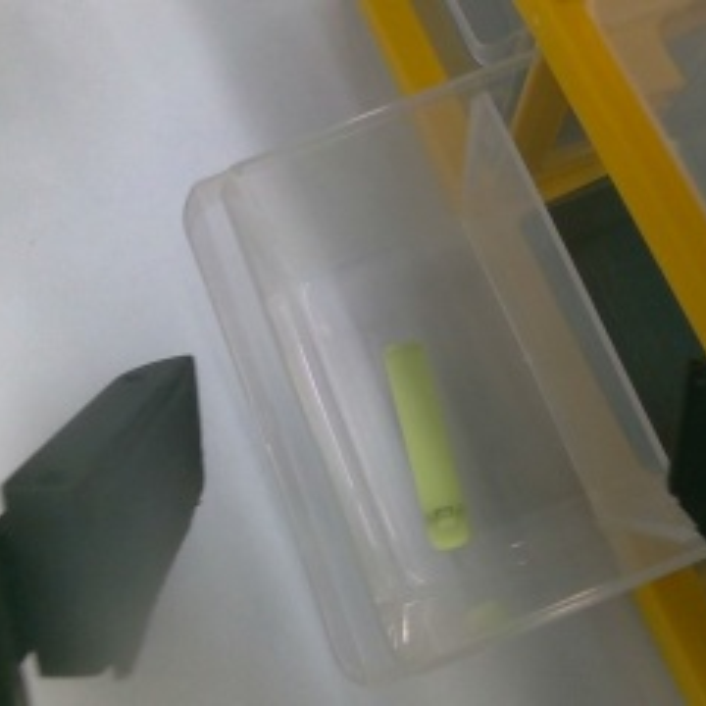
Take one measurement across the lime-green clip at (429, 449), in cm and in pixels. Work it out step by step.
Actual size ≈ 6.6 cm
Edges: (403, 345), (454, 548)
Apparent size = √((454 − 403)² + (548 − 345)²) = 209 px
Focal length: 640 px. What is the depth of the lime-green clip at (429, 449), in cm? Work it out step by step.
Depth = focal length × actual size / apparent size = 640 × 6.6 / 209 = 20.2 cm
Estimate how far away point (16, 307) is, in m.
0.252
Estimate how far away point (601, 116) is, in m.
0.133
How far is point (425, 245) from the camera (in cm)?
25.2
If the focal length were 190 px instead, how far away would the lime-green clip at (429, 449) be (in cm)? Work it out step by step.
Depth = focal length × actual size / apparent size = 190 × 6.6 / 209 = 6.0 cm
